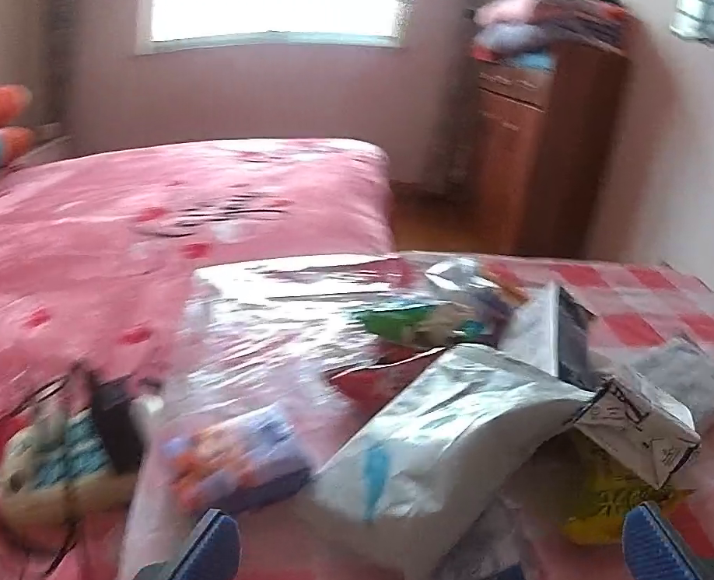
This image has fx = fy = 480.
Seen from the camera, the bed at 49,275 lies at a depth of 70.8 cm.
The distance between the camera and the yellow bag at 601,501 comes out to 21.0 cm.
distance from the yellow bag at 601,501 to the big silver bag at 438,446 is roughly 10.0 cm
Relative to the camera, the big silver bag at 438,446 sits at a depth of 20.5 cm.
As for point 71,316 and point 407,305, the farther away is point 71,316.
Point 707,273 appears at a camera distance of 101.2 cm.
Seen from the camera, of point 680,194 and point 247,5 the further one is point 247,5.
